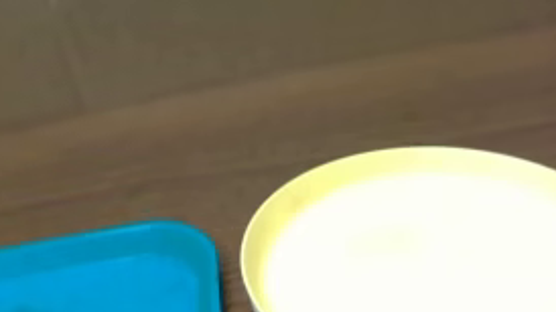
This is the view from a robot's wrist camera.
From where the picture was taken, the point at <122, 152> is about 543mm away.
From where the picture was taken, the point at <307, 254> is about 377mm away.
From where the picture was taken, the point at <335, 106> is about 551mm away.
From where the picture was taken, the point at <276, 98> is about 581mm away.
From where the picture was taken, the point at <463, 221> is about 388mm away.
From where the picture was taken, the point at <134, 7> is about 582mm away.
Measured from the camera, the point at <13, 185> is 523mm away.
